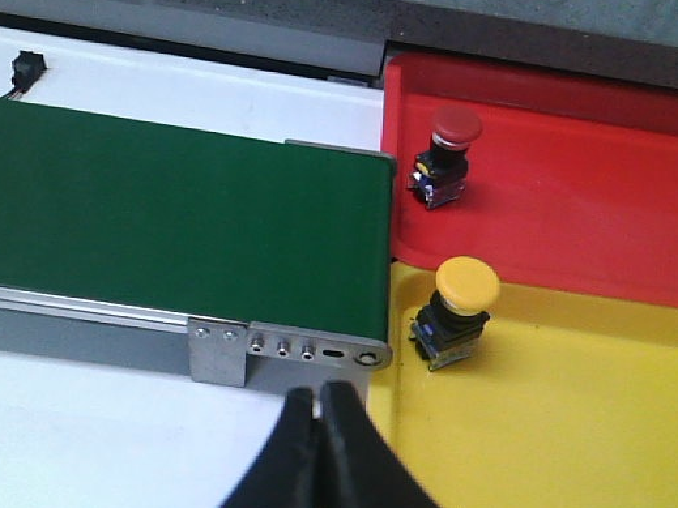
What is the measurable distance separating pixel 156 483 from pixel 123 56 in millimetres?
401

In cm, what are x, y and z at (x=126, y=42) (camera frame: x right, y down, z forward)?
(-20.1, -20.0, 60.6)

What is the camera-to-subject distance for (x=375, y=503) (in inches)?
2.96

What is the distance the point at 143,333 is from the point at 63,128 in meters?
0.14

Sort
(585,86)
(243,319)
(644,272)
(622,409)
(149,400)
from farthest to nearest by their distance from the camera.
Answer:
(585,86) > (644,272) > (622,409) > (149,400) > (243,319)

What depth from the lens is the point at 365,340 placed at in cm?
35.1

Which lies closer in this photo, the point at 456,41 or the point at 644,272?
the point at 644,272

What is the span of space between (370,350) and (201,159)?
0.562 ft

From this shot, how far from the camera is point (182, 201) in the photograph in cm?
39.6

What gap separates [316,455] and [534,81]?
56.4cm

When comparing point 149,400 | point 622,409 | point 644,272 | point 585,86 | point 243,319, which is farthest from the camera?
point 585,86

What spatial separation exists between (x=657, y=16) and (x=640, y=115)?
0.09m

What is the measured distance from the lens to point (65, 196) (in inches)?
15.18

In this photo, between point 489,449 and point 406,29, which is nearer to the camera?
point 489,449

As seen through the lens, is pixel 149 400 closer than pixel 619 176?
Yes

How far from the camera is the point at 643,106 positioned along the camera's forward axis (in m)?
0.60

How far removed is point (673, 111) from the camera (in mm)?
602

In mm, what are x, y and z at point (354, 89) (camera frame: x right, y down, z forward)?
(15, -155, 608)

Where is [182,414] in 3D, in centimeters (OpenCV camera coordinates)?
(-9.4, 9.6, 38.3)

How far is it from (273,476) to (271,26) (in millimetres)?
552

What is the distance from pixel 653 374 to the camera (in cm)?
44.4

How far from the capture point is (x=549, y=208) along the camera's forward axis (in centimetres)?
53.5

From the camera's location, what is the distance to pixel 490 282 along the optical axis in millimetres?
380
